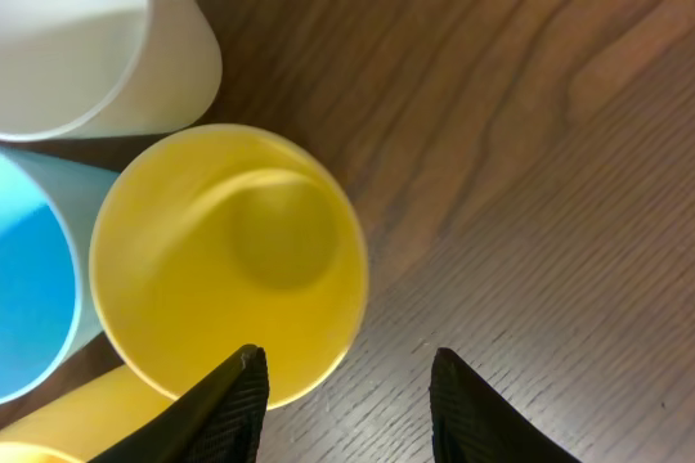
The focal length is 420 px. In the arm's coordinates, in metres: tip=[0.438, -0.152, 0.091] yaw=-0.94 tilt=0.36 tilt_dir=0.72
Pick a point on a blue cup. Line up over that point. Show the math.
Blue cup: at (19, 198)
Spot straight below the gripper: (345, 352)
Offset right in the picture: about -0.123 m
Offset up in the picture: about 0.042 m
Picture right, in the arm's axes = (cos(yaw), sin(yaw)) = (cos(-0.94), sin(-0.94)) = (0.590, -0.808)
Picture up, in the arm's axes = (-sin(yaw), cos(yaw)) = (0.808, 0.590)
Move = offset right * picture right + offset up * picture up = -0.123 * (0.590, -0.808) + 0.042 * (0.808, 0.590) = (-0.039, 0.124) m
New position = tip + move = (0.438, -0.152) + (-0.039, 0.124) = (0.399, -0.028) m
Length of the move = sqrt((-0.039)^2 + 0.124^2) = 0.130 m
Lined up before the move (within 0.02 m)? 0.130 >= 0.02, so no
